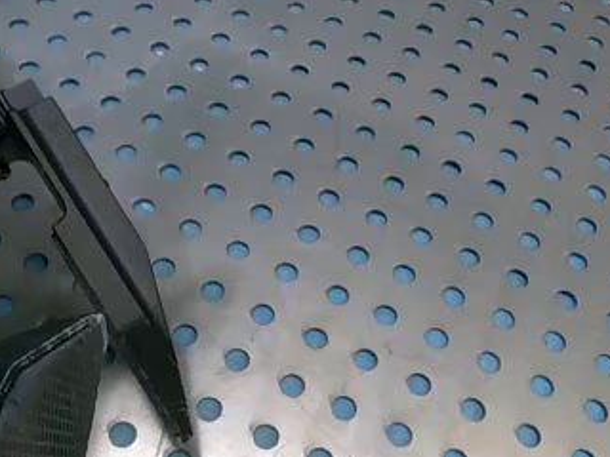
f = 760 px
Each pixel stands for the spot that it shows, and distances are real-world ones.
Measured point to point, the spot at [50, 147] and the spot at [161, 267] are 5.7 centimetres apart.
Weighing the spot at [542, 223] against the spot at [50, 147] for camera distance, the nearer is the spot at [50, 147].
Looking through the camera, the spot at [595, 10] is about 31.2 centimetres away.
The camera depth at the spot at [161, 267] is 20.6 centimetres.
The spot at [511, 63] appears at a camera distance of 28.3 centimetres.
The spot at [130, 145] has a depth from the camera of 23.0 centimetres.
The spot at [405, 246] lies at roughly 22.5 centimetres from the camera.
